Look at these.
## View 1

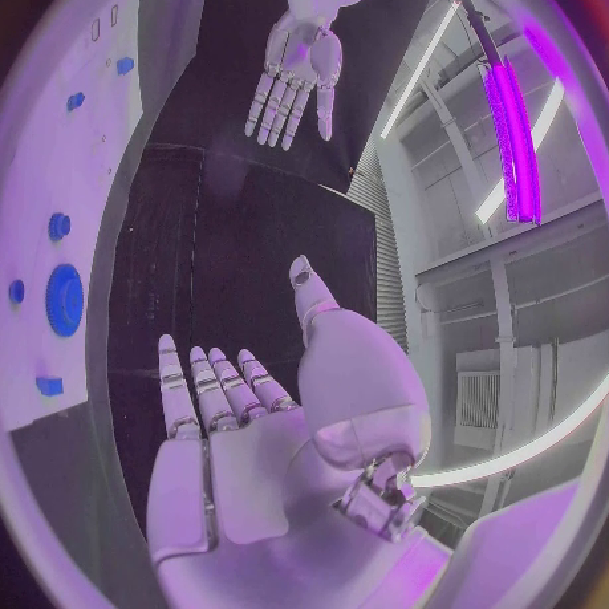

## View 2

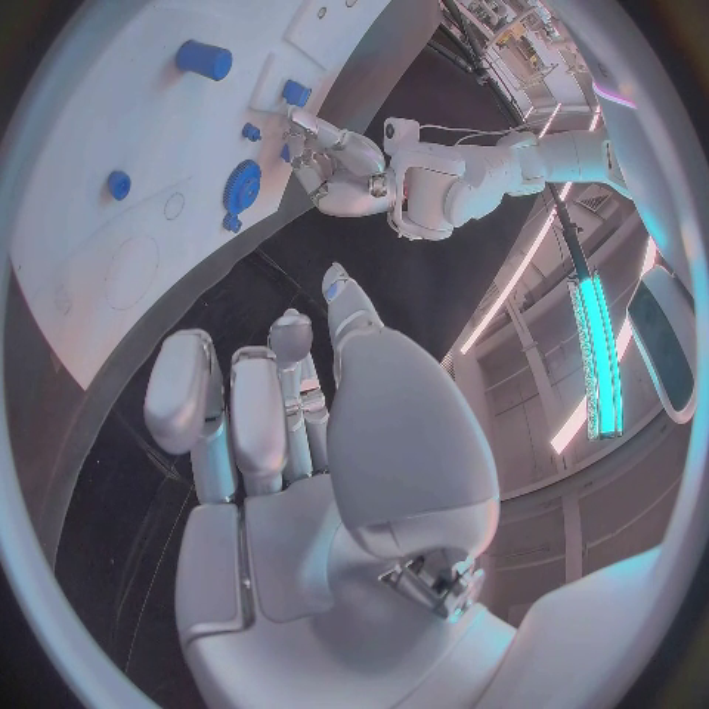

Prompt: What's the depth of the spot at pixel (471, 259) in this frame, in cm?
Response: Maybe 102.9 centimetres.

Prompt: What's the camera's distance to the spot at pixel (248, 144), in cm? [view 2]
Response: I'd say 16.6 centimetres.

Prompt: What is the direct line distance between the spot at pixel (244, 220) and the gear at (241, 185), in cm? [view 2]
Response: My estimate is 9.6 centimetres.

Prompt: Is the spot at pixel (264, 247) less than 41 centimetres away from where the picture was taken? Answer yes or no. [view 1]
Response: no

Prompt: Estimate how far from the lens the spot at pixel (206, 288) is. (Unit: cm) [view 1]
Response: It's about 69.9 centimetres away.

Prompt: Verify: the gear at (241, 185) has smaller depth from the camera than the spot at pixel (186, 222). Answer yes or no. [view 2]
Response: no

